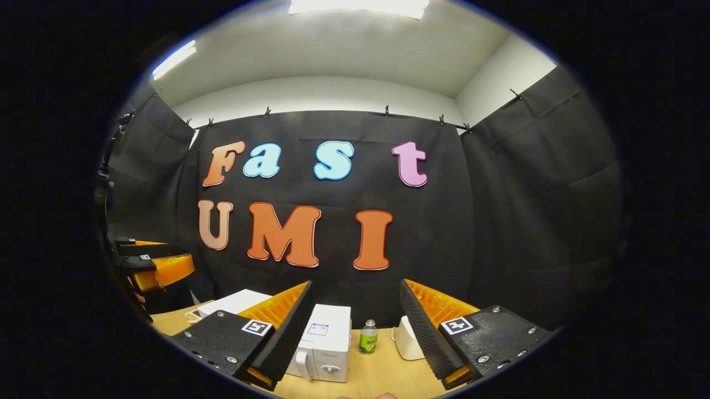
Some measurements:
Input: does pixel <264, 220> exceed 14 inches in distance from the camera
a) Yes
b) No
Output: a) Yes
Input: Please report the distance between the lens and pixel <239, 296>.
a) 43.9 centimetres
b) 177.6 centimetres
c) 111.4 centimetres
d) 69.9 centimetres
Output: a) 43.9 centimetres
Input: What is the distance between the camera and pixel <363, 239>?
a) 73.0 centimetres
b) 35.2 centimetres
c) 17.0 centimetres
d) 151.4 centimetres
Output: a) 73.0 centimetres
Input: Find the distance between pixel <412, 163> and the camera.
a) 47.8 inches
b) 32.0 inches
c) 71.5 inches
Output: b) 32.0 inches
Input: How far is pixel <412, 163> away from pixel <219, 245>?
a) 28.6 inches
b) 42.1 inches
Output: b) 42.1 inches
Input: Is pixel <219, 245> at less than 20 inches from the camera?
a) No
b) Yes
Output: a) No
